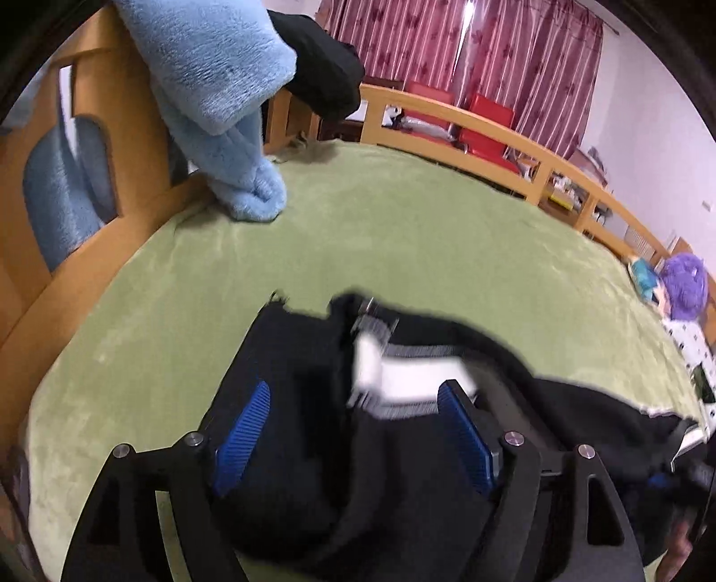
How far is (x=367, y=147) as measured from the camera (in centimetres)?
82.0

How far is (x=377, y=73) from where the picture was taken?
1504 millimetres

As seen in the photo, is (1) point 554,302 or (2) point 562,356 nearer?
(2) point 562,356

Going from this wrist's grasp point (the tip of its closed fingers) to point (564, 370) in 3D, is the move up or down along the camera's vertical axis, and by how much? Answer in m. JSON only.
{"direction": "down", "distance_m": 0.050}

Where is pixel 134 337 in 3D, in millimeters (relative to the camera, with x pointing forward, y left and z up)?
(216, 224, -27)

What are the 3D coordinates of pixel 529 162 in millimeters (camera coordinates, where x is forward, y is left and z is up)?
(1442, -1221, 1040)

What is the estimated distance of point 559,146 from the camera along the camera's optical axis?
156.5 centimetres

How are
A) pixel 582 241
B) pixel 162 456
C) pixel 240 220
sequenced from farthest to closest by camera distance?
pixel 582 241 > pixel 240 220 > pixel 162 456

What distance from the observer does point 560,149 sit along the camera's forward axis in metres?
1.585

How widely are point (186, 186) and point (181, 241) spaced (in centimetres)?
13.3

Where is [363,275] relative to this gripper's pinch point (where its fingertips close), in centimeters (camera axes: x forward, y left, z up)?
(22.9, -1.2, 8.2)

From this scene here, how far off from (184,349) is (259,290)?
0.110 metres

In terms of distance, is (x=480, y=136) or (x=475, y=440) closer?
(x=475, y=440)

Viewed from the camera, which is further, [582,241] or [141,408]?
[582,241]

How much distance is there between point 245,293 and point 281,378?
12.4 cm

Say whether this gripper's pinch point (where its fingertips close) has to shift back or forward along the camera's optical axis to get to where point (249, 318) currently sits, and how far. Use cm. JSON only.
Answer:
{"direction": "forward", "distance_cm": 13.9}

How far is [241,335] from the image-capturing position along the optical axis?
25.3 centimetres

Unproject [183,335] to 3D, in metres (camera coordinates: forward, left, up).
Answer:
(0.235, 0.168, -0.024)

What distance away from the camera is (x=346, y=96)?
0.517 metres

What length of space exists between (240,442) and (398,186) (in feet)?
2.225

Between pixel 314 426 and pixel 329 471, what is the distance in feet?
0.119

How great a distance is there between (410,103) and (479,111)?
1293 millimetres

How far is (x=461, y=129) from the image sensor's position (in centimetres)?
156.6

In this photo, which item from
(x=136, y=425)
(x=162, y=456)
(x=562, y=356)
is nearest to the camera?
(x=162, y=456)

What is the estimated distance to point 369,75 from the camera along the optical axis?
1.520m

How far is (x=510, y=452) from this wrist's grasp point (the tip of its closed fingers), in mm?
81

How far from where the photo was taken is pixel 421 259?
0.415 m
